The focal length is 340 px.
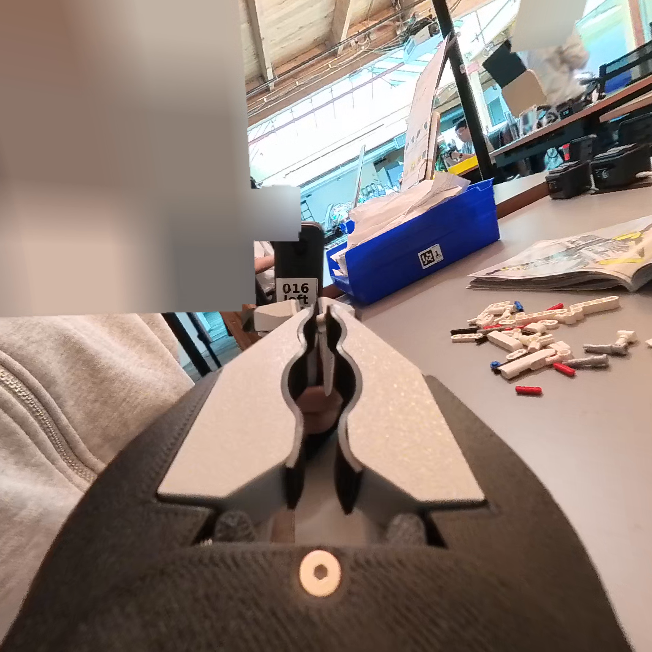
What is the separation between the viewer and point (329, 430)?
287 millimetres

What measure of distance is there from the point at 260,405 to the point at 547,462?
0.562 ft

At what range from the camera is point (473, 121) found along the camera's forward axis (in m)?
1.518

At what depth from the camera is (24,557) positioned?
134 millimetres

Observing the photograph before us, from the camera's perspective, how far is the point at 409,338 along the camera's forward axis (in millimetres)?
405

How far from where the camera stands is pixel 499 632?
0.141 feet

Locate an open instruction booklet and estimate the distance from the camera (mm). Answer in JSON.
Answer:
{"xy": [601, 253], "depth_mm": 329}

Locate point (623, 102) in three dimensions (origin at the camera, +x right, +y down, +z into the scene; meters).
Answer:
(1.674, -1.253, 1.984)

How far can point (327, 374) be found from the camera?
0.673ft

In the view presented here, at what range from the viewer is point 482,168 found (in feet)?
5.164

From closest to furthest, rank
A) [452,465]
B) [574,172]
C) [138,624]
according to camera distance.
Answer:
[138,624] → [452,465] → [574,172]

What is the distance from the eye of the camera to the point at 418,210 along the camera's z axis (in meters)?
0.588

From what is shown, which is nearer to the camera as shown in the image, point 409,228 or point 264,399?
point 264,399

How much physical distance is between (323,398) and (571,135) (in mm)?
2726

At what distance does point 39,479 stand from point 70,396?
48 millimetres

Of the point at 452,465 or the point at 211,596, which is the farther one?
the point at 452,465

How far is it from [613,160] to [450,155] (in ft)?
15.773

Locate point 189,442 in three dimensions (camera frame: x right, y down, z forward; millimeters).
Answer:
(-30, 26, 73)
